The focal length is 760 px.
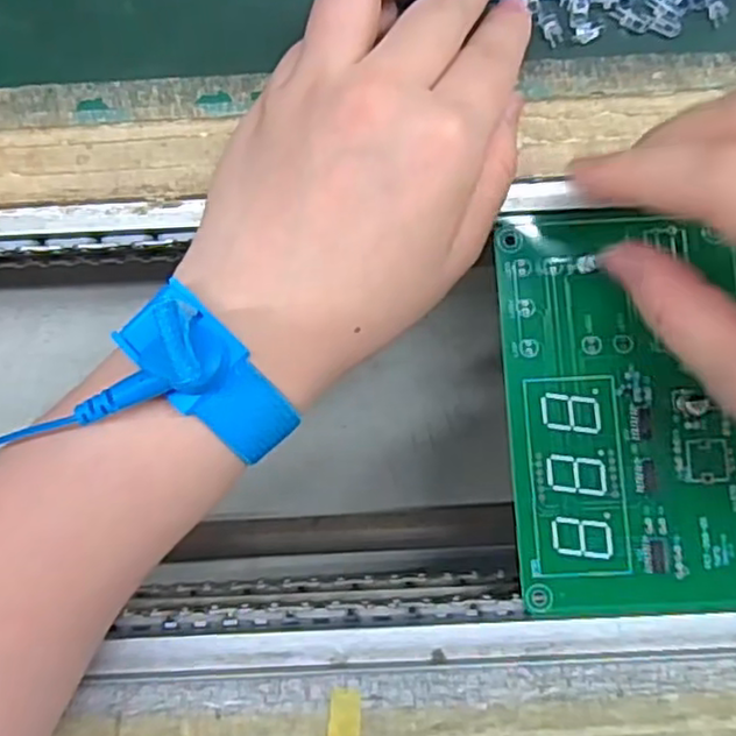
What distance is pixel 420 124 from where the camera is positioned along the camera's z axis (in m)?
0.190

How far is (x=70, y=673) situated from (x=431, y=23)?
0.204 metres

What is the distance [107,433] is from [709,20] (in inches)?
8.94

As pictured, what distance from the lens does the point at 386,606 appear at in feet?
0.844

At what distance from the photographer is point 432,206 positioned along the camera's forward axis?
19.8 centimetres

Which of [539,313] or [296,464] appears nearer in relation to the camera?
[539,313]

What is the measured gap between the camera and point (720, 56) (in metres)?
0.247

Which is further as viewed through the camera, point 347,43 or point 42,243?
point 42,243

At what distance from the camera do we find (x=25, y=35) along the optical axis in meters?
0.228

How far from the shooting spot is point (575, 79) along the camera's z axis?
24.2 centimetres

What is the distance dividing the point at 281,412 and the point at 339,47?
0.101 metres

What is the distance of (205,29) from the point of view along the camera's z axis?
0.764 ft

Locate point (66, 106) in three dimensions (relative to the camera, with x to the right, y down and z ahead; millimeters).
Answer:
(-98, -85, 227)

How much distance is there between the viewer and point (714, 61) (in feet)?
0.809

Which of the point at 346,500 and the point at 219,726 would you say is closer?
the point at 219,726

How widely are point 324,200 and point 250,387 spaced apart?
0.172 feet

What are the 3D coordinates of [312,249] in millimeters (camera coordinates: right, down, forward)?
(-16, -32, 197)

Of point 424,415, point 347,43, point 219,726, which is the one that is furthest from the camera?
point 424,415

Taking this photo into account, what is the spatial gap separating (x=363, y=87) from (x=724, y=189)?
0.088m

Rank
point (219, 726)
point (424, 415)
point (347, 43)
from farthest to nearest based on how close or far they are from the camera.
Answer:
point (424, 415), point (219, 726), point (347, 43)

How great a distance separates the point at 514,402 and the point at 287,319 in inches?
3.55

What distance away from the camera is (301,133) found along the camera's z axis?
0.198 meters

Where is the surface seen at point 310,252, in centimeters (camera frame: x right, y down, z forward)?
(-1.6, -3.2, 19.8)
